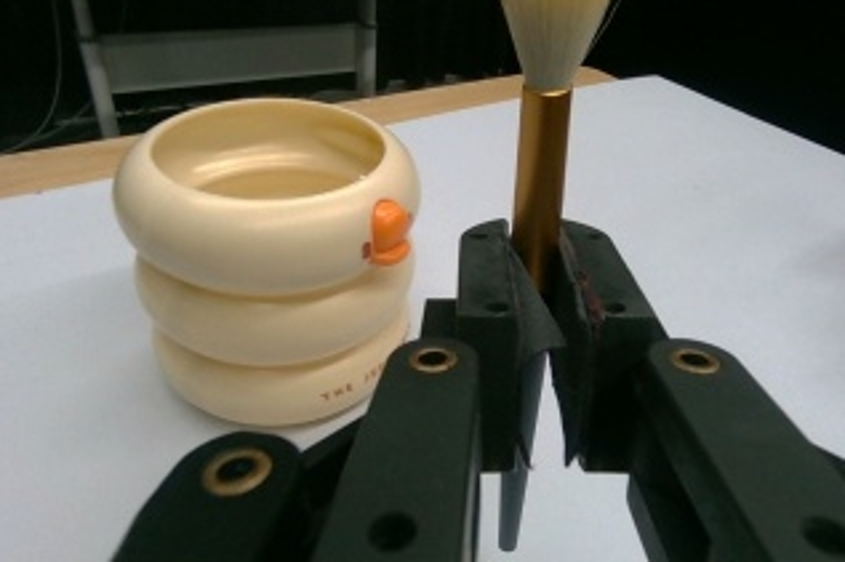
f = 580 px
Q1. Width across the holder, please.
1. 0.051 meters
2. 0.096 meters
A1. 2

Q2. Okay, the holder versus the makeup brush: which one's closer to the camera?
1. the holder
2. the makeup brush
A2. 2

Q3. Give me the direct distance from the holder seen at x=267, y=254 to the makeup brush seen at x=542, y=150.
1. 0.056 meters
2. 0.111 meters
A3. 2

